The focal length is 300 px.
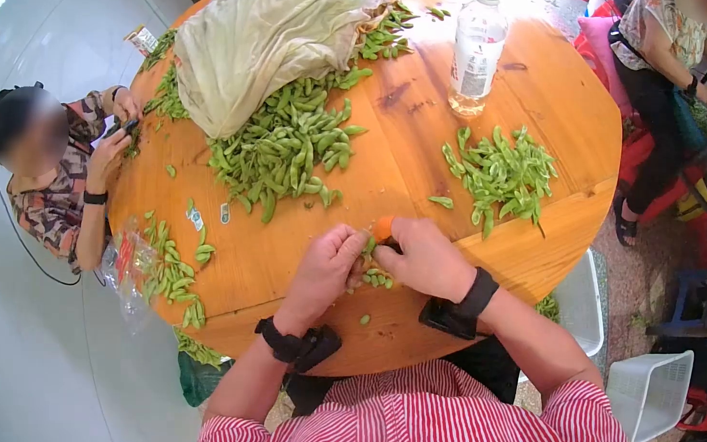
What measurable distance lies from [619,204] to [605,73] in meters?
0.59

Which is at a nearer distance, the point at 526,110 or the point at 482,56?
the point at 482,56

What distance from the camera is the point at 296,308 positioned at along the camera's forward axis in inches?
11.60

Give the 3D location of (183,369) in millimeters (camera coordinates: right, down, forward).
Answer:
(-719, 615, 964)

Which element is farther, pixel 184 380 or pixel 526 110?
pixel 184 380

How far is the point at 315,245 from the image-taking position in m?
0.33

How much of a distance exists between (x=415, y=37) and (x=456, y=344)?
526mm

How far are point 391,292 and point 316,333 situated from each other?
0.354ft

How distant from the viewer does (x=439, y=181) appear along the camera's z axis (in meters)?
0.39

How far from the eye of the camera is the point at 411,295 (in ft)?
1.21

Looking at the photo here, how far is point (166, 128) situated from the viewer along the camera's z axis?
51.9 centimetres

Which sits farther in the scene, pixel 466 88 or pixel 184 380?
pixel 184 380

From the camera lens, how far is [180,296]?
0.41 m

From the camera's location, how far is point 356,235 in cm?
33.7

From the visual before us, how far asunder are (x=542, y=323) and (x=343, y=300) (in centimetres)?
24.3

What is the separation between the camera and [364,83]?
462 mm

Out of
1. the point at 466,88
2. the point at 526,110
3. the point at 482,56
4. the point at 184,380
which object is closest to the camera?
the point at 482,56

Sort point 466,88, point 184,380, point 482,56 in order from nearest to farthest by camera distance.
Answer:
point 482,56 < point 466,88 < point 184,380

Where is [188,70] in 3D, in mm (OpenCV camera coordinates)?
(-302, -266, 419)

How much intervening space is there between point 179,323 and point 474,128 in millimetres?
560

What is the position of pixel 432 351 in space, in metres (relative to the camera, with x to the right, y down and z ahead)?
(0.099, 0.168, 0.344)

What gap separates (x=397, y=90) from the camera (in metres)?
0.44

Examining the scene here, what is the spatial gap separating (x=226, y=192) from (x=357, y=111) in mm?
248
